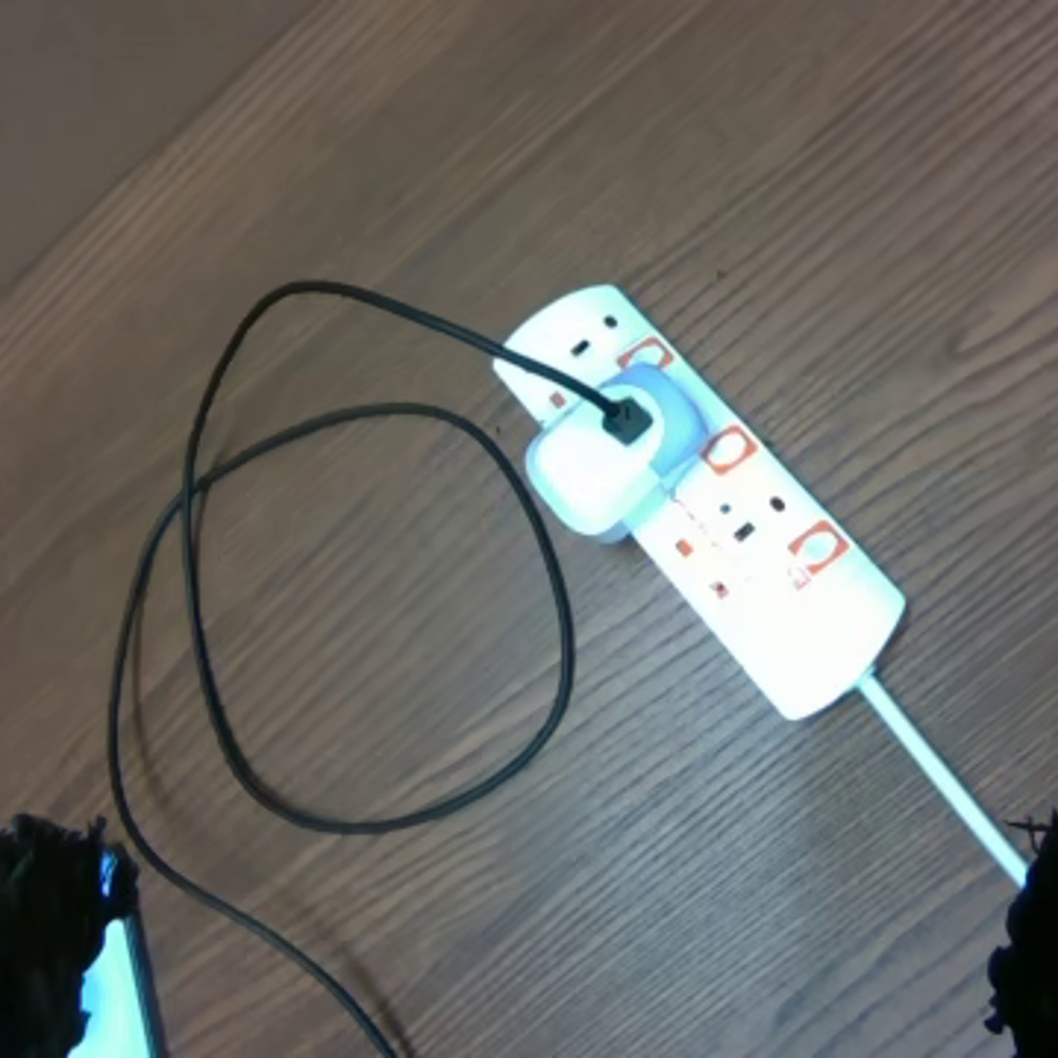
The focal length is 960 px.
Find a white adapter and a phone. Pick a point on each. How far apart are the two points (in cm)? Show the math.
White adapter: pixel (689, 489), depth ≈ 39.0 cm
Phone: pixel (116, 988), depth ≈ 44.5 cm
Difference in the image plane ≈ 35.1 cm
Depth difference = 44.5 − 39.0 = 5.5 cm
Total distance = √(difference in the image plane² + depth difference²) = √(35.1² + 5.5²) = 35.5 cm
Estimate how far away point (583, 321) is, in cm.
41.9
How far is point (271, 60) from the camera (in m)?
0.531
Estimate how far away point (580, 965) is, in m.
0.395
